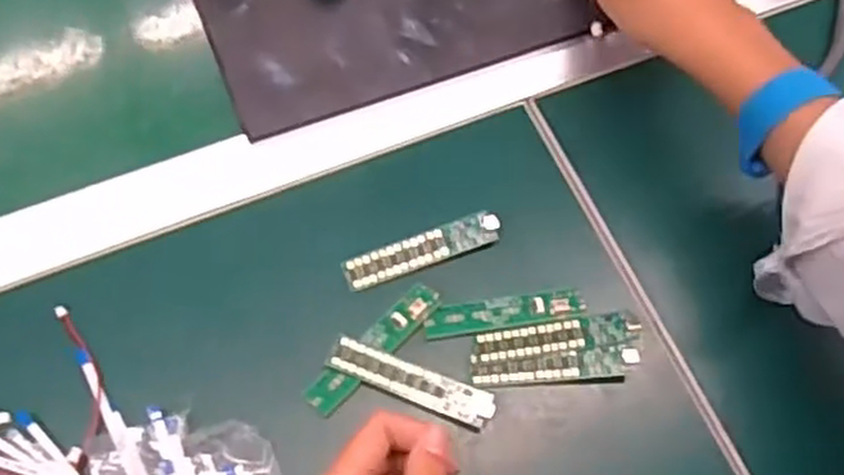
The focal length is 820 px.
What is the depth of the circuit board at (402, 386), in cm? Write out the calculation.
Edges: (332, 348), (494, 416)
Actual size ≈ 8.6 cm
Size in pixels = √((494 - 332)² + (416 - 348)²) = 176 px
Depth = focal length × actual size / size in pixels = 820 × 8.6 / 176 = 40.1 cm
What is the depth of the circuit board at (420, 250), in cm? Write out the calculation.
Edges: (345, 277), (501, 221)
Actual size ≈ 8.6 cm
Size in pixels = √((501 - 345)² + (277 - 221)²) = 166 px
Depth = focal length × actual size / size in pixels = 820 × 8.6 / 166 = 42.5 cm
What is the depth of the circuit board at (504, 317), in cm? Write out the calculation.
Edges: (423, 325), (584, 301)
Actual size ≈ 8.3 cm
Size in pixels = √((584 - 423)² + (325 - 301)²) = 163 px
Depth = focal length × actual size / size in pixels = 820 × 8.3 / 163 = 41.8 cm
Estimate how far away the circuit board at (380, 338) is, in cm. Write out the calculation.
Edges: (311, 407), (432, 289)
Actual size ≈ 8.4 cm
Size in pixels = √((432 - 311)² + (407 - 289)²) = 169 px
Depth = focal length × actual size / size in pixels = 820 × 8.4 / 169 = 40.8 cm
